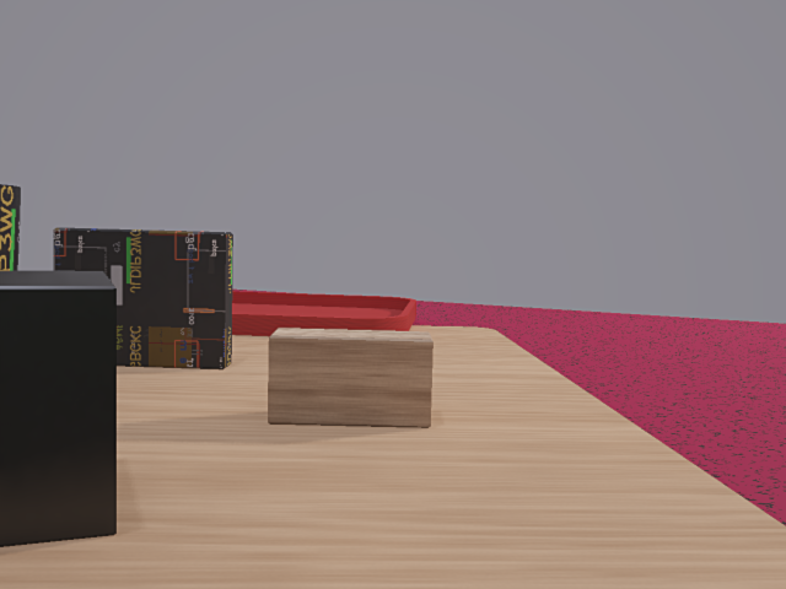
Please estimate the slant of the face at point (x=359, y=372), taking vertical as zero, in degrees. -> 0
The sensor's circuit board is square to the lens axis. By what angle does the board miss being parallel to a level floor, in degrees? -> 85
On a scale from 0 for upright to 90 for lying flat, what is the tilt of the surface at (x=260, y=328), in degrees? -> 0
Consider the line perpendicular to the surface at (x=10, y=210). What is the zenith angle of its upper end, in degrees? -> 88
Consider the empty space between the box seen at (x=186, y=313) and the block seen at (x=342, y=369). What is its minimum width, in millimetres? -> 76
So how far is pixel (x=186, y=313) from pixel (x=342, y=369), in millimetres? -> 111
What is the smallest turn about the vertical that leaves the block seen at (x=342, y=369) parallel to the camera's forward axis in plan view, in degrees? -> 89
